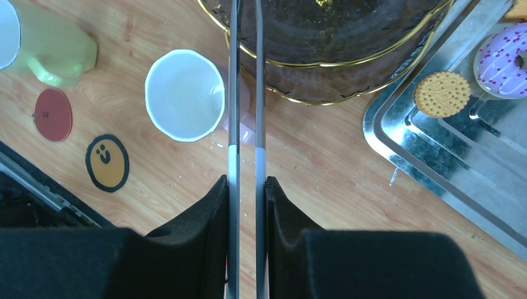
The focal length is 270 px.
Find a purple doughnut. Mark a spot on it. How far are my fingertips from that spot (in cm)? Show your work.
Where the fingertips would meet: pixel (250, 183), depth ≈ 14.9 cm
Purple doughnut: pixel (500, 75), depth ≈ 24.5 cm
Forward = object depth - fingertip depth = 24.5 - 14.9 = 9.6 cm
Right of the fingertips ≈ 22.8 cm
Down from the fingertips ≈ -8.7 cm
Distance = sqrt(forward^2 + right^2 + down^2) = sqrt(9.6^2 + 22.8^2 + (-8.7)^2) = 26.2 cm
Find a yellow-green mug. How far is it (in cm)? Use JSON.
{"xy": [48, 49], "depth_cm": 31.3}
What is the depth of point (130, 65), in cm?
38.3
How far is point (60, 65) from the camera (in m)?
0.329
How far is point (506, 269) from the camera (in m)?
0.294
